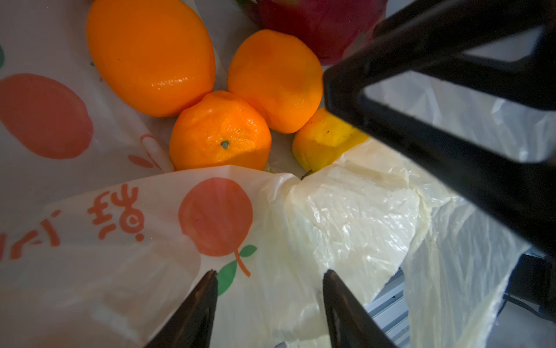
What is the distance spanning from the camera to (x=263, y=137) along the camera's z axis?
5.58 inches

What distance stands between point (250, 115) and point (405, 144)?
9.5 cm

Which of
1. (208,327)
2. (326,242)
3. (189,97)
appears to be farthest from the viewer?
(189,97)

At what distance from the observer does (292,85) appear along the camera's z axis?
0.14 m

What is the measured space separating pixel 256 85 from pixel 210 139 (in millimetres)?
50

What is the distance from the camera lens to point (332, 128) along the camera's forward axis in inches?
6.15

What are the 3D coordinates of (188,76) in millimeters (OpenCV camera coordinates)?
(-54, -56, 124)

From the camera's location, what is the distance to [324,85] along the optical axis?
0.09 metres

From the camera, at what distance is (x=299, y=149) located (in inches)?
6.98

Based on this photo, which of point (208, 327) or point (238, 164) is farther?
point (238, 164)

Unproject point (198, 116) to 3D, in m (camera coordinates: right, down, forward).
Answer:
(-0.047, -0.033, 0.125)

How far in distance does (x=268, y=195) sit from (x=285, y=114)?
6.2 centimetres

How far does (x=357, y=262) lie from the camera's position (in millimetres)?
120

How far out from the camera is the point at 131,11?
0.11 metres

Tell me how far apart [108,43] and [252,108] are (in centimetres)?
8.6

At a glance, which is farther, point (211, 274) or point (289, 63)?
point (289, 63)

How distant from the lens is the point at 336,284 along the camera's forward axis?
3.19 inches
